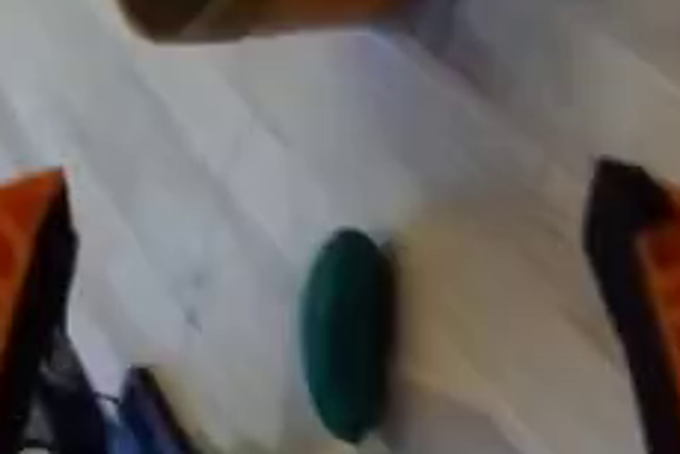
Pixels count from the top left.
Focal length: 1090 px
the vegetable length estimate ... 8.7 cm.
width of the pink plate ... No pink plate in this image.
